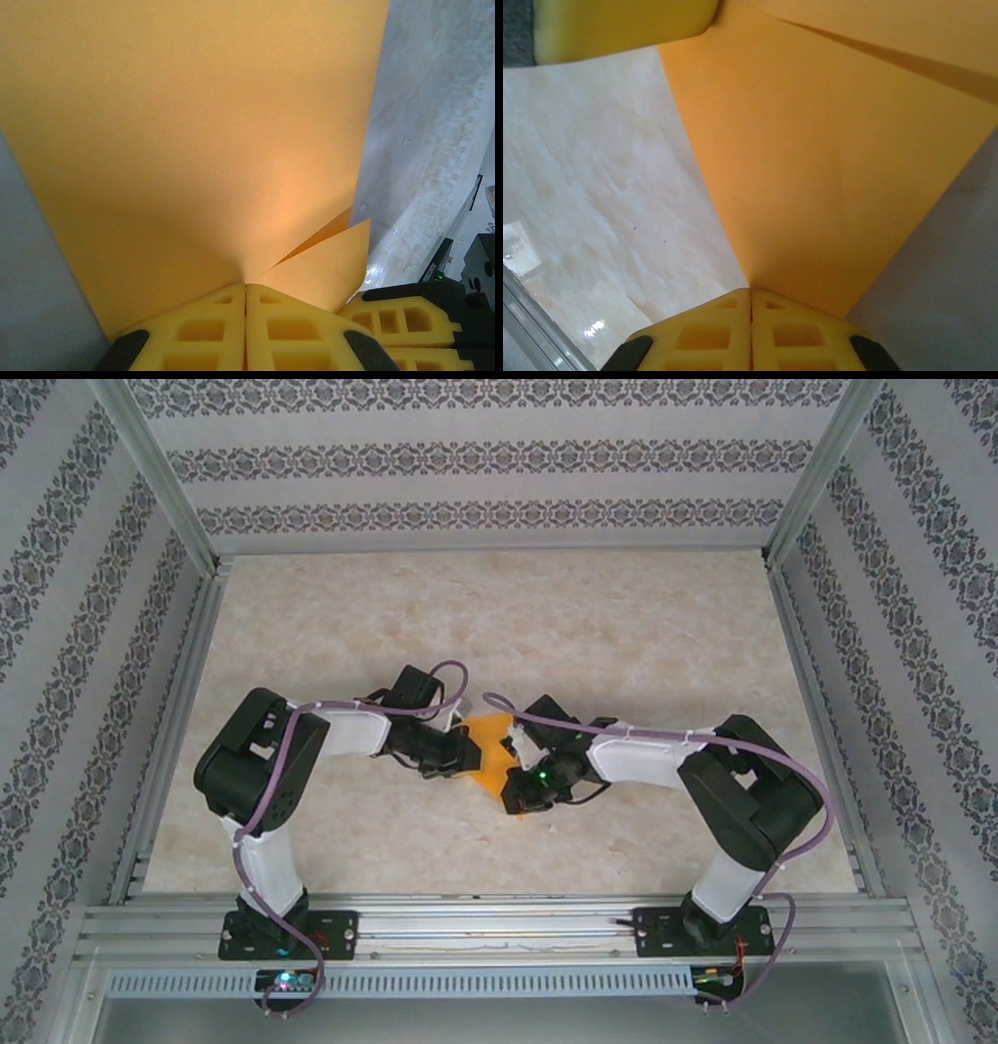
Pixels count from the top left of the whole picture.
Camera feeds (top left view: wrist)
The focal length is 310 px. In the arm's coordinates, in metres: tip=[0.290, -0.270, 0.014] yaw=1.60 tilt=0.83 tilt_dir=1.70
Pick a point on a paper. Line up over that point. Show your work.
Paper: at (209, 139)
Where the gripper would land: (241, 296)
Offset right in the picture ≈ -0.011 m
Offset up in the picture ≈ 0.052 m
Picture right, in the arm's axes = (cos(yaw), sin(yaw)) = (cos(1.60), sin(1.60)) = (-0.029, 1.000)
Picture up, in the arm's axes = (-sin(yaw), cos(yaw)) = (-1.000, -0.029)
Move = offset right × picture right + offset up × picture up = -0.011 × (-0.029, 1.000) + 0.052 × (-1.000, -0.029) = (-0.052, -0.013) m
New position = tip + move = (0.290, -0.270) + (-0.052, -0.013) = (0.238, -0.283) m
Distance to move = √((-0.052)² + (-0.013)²) = 0.054 m
Lined up already (within 0.02 m)? 0.054 ≥ 0.02, so no
